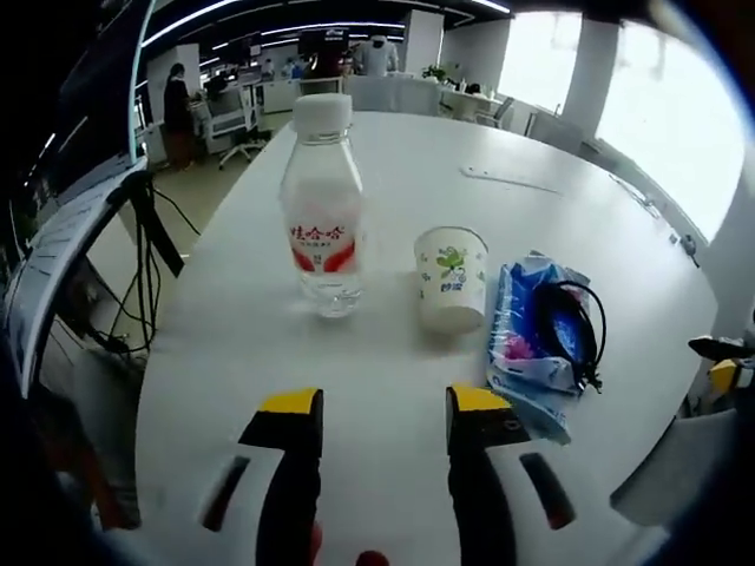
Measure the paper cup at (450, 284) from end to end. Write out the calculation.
Actual size ~ 9.3 cm
Edge pixels: (450, 226), (450, 333)
Apparent size = 333 - 226 = 107 px
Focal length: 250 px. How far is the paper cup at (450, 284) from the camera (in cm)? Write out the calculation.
Depth = focal length * actual size / apparent size = 250 * 9.3 / 107 = 21.7 cm
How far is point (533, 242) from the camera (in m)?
0.329
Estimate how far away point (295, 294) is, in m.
0.235
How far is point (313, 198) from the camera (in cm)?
12.9
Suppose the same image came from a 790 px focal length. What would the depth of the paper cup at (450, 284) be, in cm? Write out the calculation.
Depth = focal length * actual size / apparent size = 790 * 9.3 / 107 = 68.7 cm
